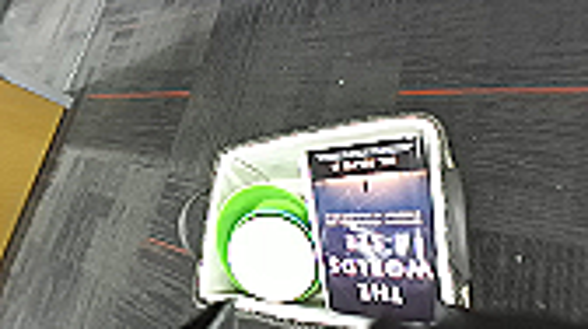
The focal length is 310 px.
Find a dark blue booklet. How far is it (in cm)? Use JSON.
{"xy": [369, 197], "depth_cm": 41.5}
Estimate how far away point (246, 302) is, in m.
0.480
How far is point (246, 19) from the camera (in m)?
0.928
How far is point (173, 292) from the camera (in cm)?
75.0
